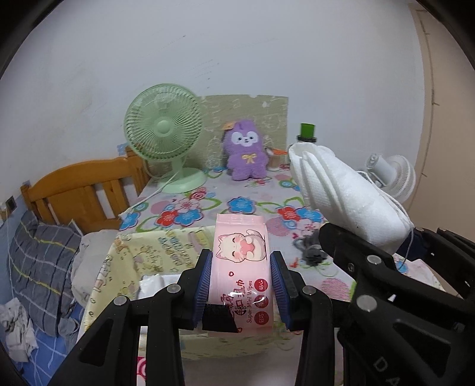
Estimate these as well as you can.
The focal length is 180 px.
Q1. Tell me the coordinates of the purple plush in the camera's frame of reference, where the axes are x right, y down, z forward, in cm.
A1. (2.9, -15.1, 57.0)

Q2. Please state where the green desk fan is relative to the camera as three numbers (x, y, z) in cm, using axes x right, y down, z forward.
A2. (-18.5, -20.5, 37.9)

